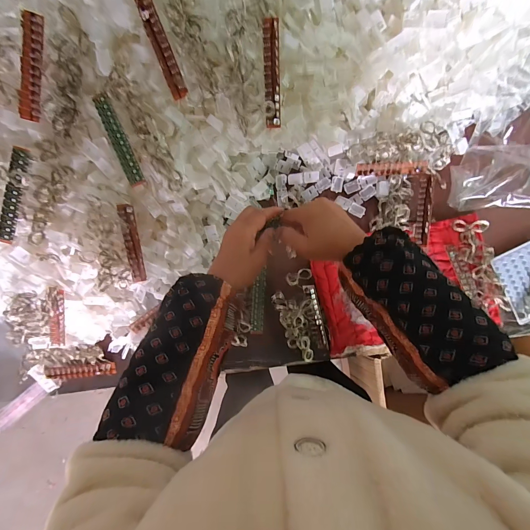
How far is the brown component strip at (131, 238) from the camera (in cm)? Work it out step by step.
Edges: (124, 204), (140, 282)
True size ≈ 12.1 cm
Size in the image = √((140 - 124)² + (282 - 204)²) = 80 px
Focal length ≈ 290 px
Depth = focal length · true size / size in the image = 290 · 12.1 / 80 = 43.9 cm
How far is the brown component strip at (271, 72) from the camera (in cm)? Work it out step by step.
Edges: (270, 17), (273, 128)
True size ≈ 15.1 cm
Size in the image = √((273 - 270)² + (128 - 17)²) = 111 px
Depth = focal length · true size / size in the image = 290 · 15.1 / 111 = 39.5 cm
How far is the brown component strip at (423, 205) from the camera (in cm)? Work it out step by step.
Edges: (428, 174), (418, 244)
True size ≈ 12.2 cm
Size in the image = √((428 - 418)² + (244 - 174)²) = 71 px
Depth = focal length · true size / size in the image = 290 · 12.2 / 71 = 49.8 cm
